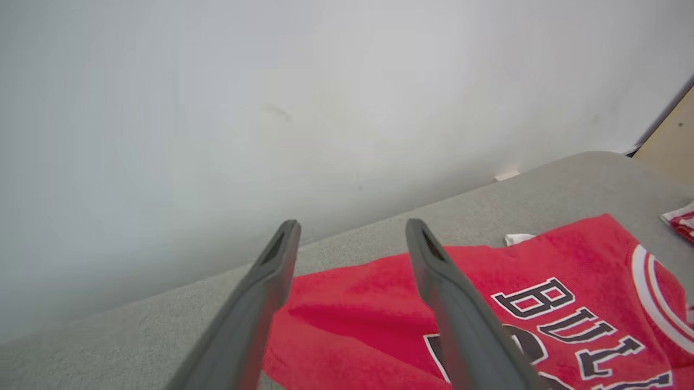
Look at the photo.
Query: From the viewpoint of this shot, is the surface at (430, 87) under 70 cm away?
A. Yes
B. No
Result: A.
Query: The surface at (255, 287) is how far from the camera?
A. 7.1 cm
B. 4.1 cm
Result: A.
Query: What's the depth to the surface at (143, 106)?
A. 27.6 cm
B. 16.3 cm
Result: A.
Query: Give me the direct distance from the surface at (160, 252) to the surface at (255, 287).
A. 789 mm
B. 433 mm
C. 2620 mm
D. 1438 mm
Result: B.
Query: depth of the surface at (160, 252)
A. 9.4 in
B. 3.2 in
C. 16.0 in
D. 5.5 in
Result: C.
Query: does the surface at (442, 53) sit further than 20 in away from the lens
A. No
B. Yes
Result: A.
